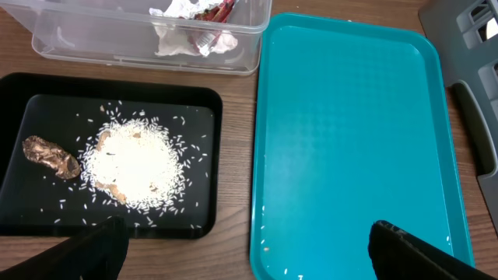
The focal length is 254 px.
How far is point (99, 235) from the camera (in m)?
0.078
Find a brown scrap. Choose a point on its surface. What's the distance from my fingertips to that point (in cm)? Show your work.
Where the fingertips would meet: pixel (247, 230), depth ≈ 9.5 cm
Brown scrap: pixel (51, 157), depth ≈ 29.3 cm
Ahead = object depth - fingertip depth = 29.3 - 9.5 = 19.8 cm
Right of the fingertips ≈ -23.2 cm
Down from the fingertips ≈ -1.4 cm
Distance = sqrt(ahead^2 + right^2 + down^2) = sqrt(19.8^2 + (-23.2)^2 + (-1.4)^2) = 30.5 cm
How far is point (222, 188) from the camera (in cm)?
33.6
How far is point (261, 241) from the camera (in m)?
0.320
